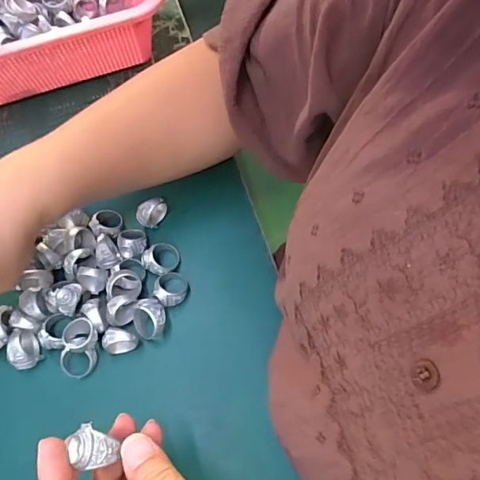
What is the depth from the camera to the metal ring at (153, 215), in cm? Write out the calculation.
Edges: (135, 213), (167, 213)
True span parallel to the image plane ~ 2.7 cm
Span in pixels = 167 - 135 = 32 px
Focal length ~ 440 px
Depth = focal length * true span / span in pixels = 440 * 2.7 / 32 = 37.1 cm
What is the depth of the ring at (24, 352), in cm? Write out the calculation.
Edges: (24, 329), (24, 370)
True span parallel to the image plane ~ 3.1 cm
Span in pixels = 370 - 329 = 41 px
Depth = focal length * true span / span in pixels = 440 * 3.1 / 41 = 33.3 cm
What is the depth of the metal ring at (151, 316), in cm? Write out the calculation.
Edges: (149, 298), (149, 341)
True span parallel to the image plane ~ 3.3 cm
Span in pixels = 341 - 298 = 43 px
Depth = focal length * true span / span in pixels = 440 * 3.3 / 43 = 33.8 cm
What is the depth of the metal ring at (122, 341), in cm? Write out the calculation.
Edges: (101, 341), (138, 341)
True span parallel to the image plane ~ 2.8 cm
Span in pixels = 138 - 101 = 37 px
Depth = focal length * true span / span in pixels = 440 * 2.8 / 37 = 33.3 cm
